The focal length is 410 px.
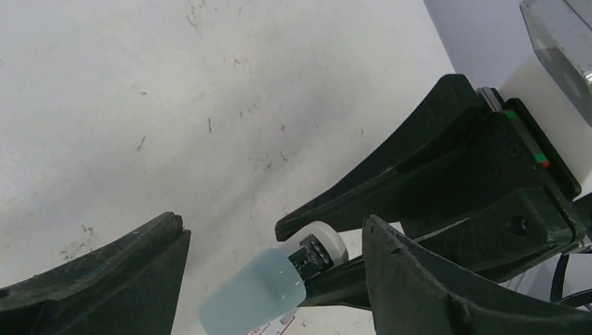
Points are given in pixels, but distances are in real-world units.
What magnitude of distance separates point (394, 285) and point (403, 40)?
468mm

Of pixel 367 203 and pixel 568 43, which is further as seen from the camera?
pixel 367 203

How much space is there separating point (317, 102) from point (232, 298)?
0.885ft

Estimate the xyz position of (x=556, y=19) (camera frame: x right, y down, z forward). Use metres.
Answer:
(0.082, -0.046, 0.128)

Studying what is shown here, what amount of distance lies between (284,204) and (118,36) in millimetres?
197

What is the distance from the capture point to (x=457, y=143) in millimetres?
191

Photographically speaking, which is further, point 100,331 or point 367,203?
point 367,203

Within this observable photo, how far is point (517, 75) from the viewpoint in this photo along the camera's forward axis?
17.7cm

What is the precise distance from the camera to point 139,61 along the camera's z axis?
313mm

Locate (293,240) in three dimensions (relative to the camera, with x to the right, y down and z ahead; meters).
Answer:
(-0.001, 0.038, 0.210)

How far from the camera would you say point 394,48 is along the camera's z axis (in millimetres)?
504

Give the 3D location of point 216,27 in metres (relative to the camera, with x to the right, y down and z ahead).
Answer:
(-0.071, -0.124, 0.357)

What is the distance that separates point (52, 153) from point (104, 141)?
0.034 meters

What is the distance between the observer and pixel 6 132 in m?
0.255

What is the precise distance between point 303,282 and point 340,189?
53 mm

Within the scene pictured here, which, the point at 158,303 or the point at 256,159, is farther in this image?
the point at 256,159

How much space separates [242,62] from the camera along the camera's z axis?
0.369 meters

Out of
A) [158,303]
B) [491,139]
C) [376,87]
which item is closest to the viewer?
[158,303]

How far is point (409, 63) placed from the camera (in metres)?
0.517

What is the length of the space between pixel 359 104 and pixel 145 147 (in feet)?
0.797

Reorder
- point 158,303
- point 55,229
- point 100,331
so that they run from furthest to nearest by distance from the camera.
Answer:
1. point 55,229
2. point 158,303
3. point 100,331

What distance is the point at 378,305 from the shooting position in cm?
12.0

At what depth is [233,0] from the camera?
37.2 centimetres
